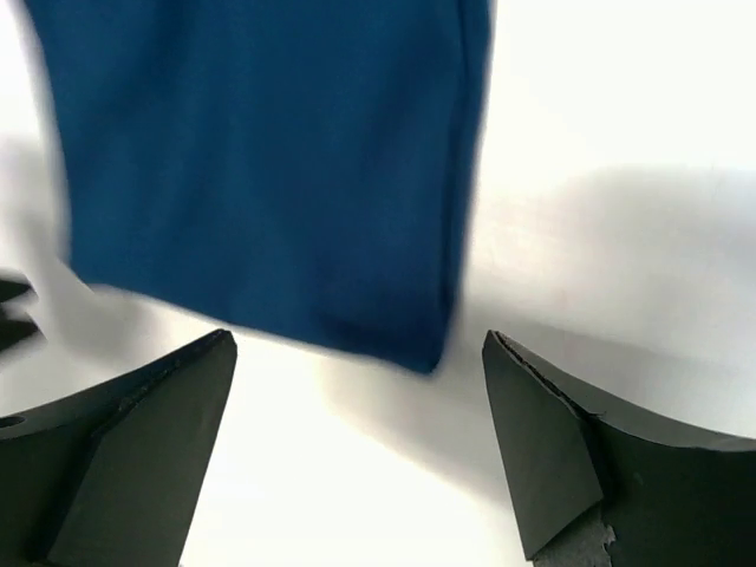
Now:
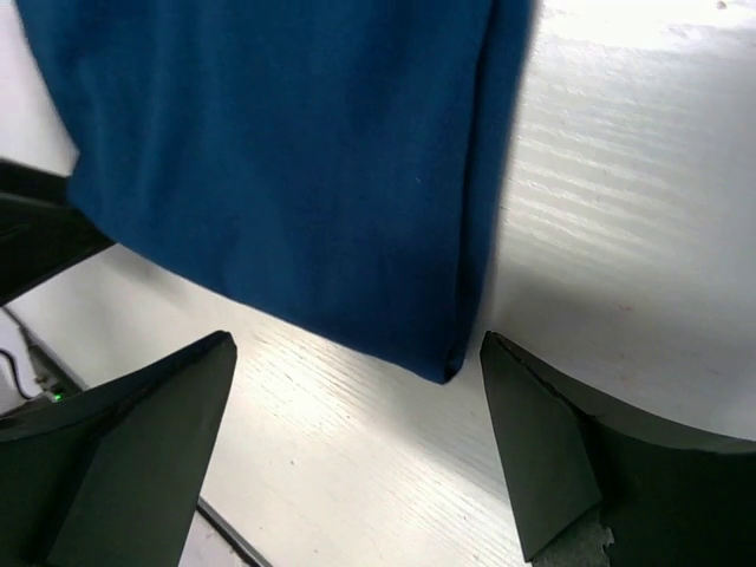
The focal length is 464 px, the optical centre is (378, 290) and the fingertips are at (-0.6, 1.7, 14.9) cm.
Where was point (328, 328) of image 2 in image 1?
[328, 335]
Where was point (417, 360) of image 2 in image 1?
[406, 353]
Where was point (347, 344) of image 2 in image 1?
[343, 348]
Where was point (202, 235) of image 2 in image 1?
[208, 270]
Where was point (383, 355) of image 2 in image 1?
[377, 352]
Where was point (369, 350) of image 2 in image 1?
[364, 349]
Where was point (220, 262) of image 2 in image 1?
[225, 291]
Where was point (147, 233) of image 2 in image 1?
[151, 273]
